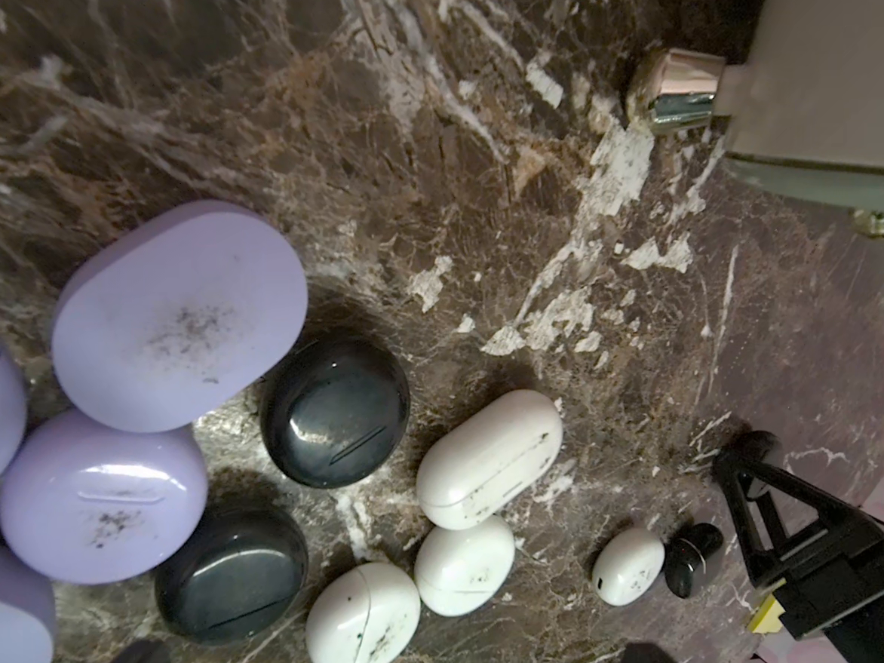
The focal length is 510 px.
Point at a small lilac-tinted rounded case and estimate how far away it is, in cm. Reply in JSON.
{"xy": [179, 311], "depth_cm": 11.2}
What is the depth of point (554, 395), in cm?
23.0
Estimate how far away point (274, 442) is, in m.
0.15
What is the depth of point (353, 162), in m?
0.14
